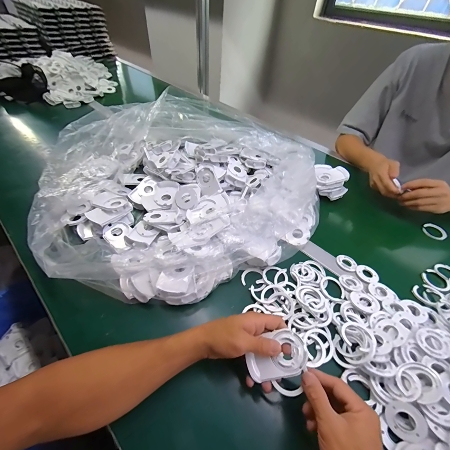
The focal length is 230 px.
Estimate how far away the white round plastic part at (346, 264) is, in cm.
51.3
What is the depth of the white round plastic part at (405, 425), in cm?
31.4
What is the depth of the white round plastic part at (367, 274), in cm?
48.8
